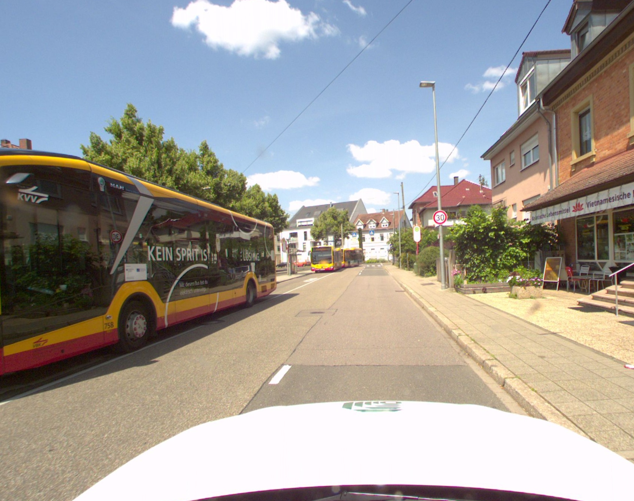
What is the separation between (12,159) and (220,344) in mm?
4103

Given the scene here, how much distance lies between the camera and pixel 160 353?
6968mm

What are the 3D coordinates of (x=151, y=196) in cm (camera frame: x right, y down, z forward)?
(-320, -104, 776)

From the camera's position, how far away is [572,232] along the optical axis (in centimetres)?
1257

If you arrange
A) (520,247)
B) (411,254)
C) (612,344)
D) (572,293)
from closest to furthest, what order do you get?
(612,344) < (572,293) < (520,247) < (411,254)

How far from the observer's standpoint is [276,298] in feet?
52.0

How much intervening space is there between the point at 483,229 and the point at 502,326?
7474 mm

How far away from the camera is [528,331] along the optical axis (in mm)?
6318

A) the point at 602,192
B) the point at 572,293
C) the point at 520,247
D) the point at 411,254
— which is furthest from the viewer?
the point at 411,254

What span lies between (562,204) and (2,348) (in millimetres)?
13042

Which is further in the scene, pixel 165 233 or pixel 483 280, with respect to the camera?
pixel 483 280

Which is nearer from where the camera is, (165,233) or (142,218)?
(142,218)

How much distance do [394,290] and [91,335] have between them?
14.1 metres

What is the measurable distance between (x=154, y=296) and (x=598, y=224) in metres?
13.0

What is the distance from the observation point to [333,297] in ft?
50.0

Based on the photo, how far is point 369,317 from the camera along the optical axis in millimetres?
9435

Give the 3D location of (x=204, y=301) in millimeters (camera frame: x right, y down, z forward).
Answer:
(-2795, 1292, 9732)

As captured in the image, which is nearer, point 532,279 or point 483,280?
point 532,279

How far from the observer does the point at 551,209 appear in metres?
11.4

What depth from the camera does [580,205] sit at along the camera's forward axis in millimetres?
9699

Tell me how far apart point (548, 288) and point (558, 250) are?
1.63 m

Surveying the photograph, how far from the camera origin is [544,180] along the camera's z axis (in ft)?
48.3

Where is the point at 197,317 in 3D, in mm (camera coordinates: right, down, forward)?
(-2850, 1637, 9325)
